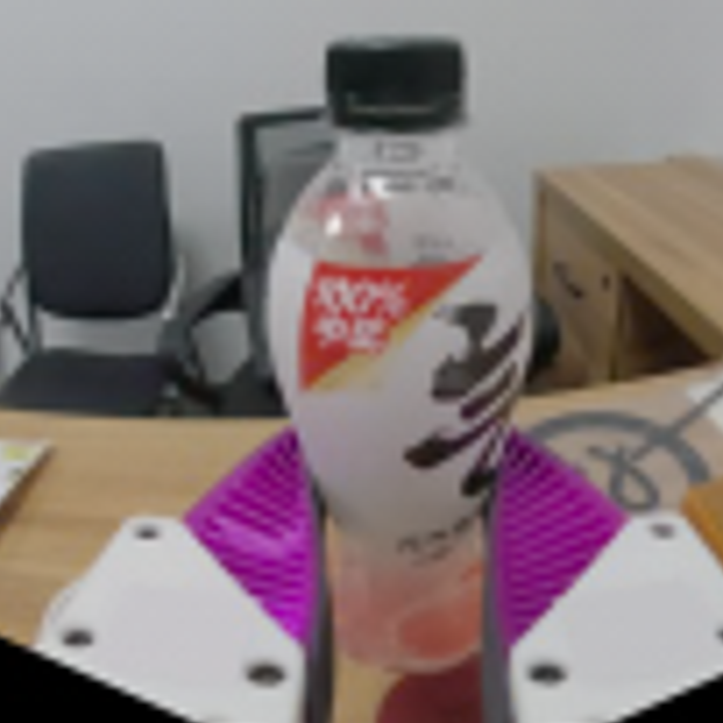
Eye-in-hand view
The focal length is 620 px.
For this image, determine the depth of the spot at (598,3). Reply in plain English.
From where the picture was taken, the spot at (598,3) is about 129.4 cm away.
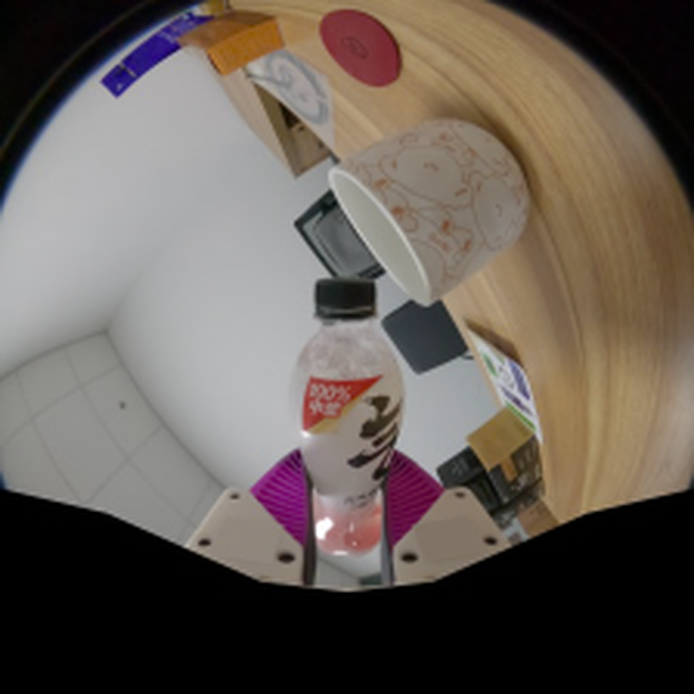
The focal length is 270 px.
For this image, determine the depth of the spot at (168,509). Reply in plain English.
From where the picture was taken, the spot at (168,509) is about 126.9 cm away.
